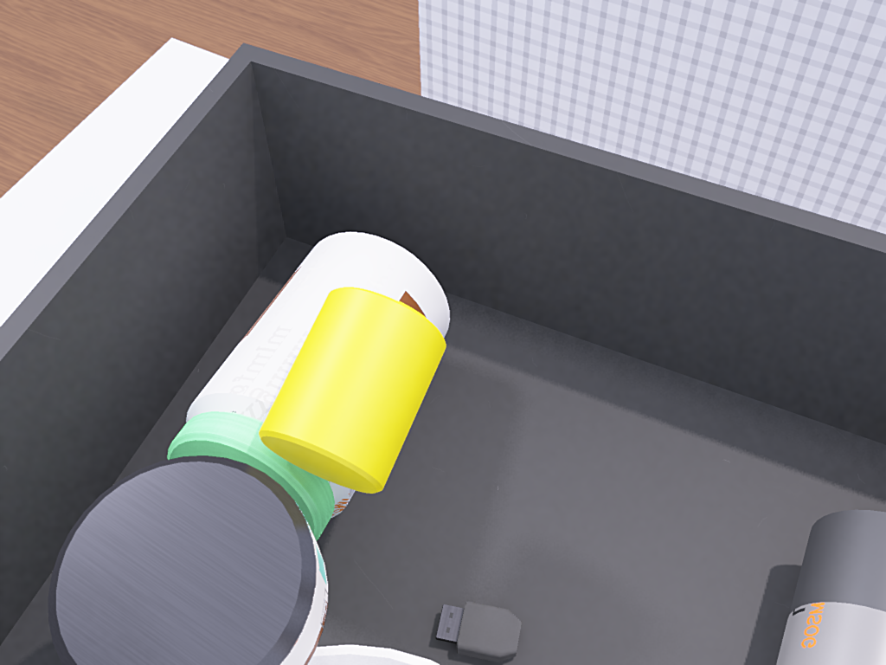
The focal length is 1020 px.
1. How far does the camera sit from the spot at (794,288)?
413 mm.
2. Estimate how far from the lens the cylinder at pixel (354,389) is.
337 mm.
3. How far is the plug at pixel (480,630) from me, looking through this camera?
406 mm.
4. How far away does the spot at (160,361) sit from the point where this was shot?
459 mm.
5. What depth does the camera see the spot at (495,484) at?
455 mm.
